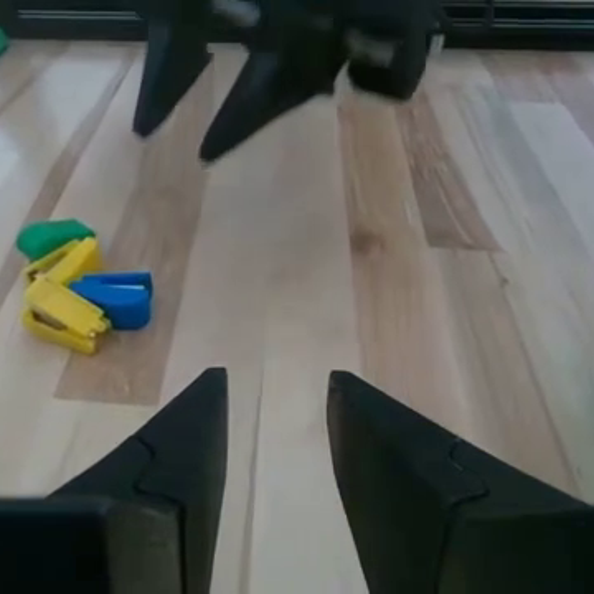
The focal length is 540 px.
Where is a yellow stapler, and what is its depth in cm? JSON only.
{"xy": [65, 320], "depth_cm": 24.2}
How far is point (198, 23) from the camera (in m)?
0.280
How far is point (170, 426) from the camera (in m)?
0.078
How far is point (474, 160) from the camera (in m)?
0.360
